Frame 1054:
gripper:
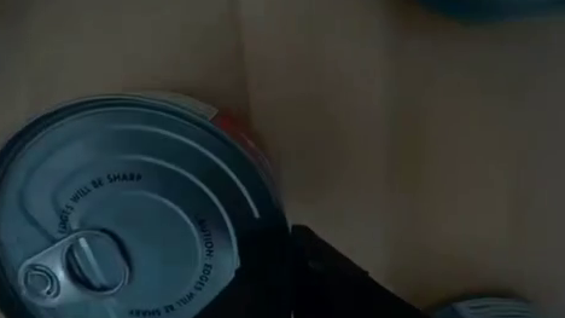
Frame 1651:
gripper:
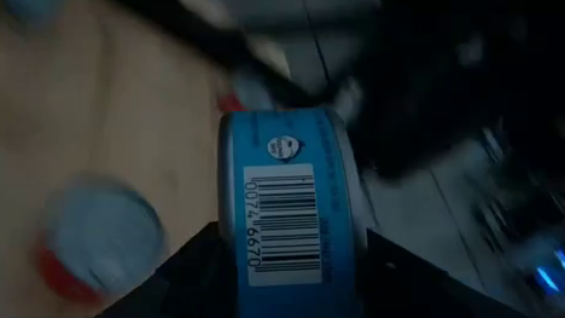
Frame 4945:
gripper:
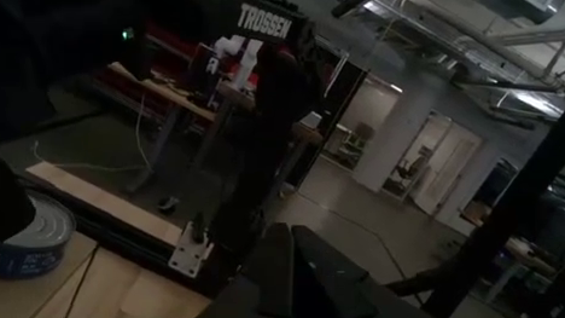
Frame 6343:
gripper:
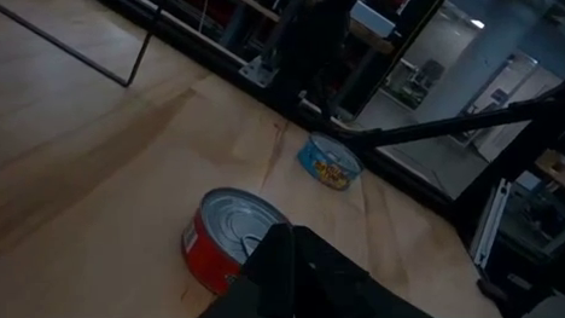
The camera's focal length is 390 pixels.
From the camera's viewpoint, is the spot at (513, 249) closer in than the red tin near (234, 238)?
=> No
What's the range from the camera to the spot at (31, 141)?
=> ~10.6 inches
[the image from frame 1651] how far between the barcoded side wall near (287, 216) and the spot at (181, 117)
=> ~15.2 inches
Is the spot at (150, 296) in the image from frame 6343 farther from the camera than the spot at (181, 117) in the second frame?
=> No
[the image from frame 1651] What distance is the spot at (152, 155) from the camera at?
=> ~15.1 inches
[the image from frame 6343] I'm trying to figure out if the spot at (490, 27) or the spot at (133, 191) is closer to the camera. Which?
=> The spot at (133, 191)
